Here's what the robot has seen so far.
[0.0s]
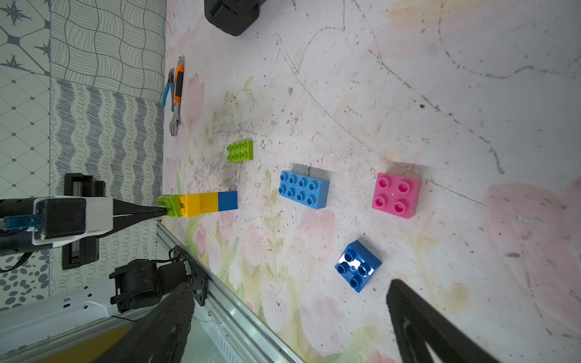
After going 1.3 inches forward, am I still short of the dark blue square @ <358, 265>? yes
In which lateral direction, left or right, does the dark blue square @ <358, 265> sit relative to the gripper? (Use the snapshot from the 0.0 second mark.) right
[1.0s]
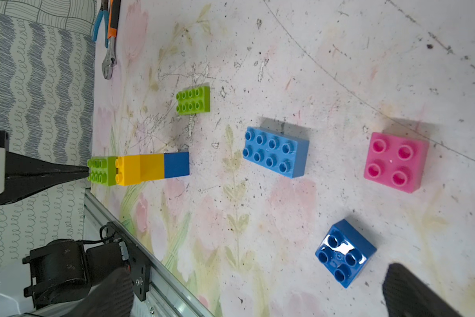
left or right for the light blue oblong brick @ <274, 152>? right
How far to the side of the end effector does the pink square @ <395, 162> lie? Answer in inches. right 3.6 inches
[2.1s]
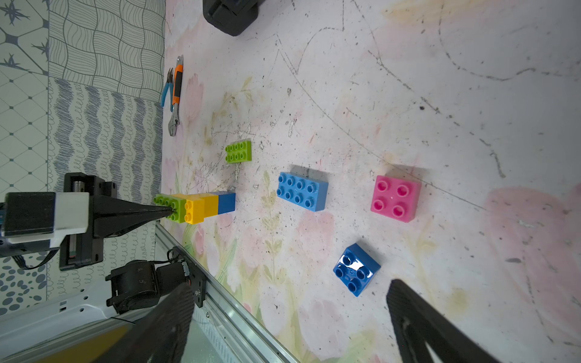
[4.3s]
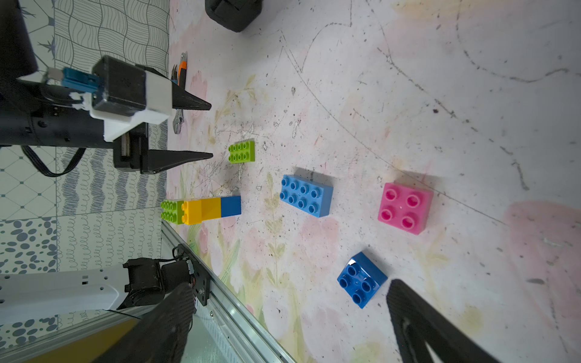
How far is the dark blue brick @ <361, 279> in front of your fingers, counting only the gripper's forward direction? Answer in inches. 2.6 inches
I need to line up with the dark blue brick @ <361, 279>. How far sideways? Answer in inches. right 2.6 inches
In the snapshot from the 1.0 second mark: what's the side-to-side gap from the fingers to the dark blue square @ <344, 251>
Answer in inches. right 2.6 inches
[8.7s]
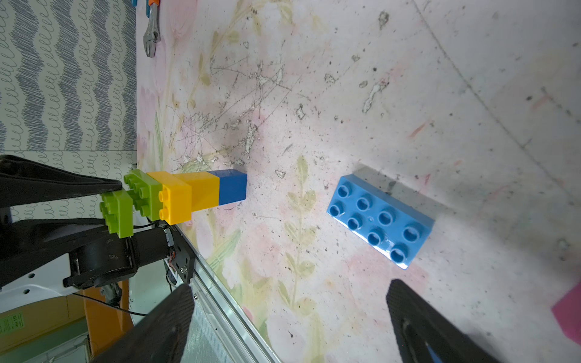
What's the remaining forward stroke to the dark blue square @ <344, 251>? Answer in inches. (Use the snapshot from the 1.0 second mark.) 3.1 inches
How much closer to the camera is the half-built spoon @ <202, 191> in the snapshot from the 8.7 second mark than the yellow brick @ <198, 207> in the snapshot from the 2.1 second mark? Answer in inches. 3.7 inches
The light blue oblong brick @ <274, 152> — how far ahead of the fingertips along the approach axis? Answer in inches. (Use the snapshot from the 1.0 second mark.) 5.9 inches
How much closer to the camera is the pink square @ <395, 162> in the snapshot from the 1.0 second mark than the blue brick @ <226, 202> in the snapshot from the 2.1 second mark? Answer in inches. 7.2 inches
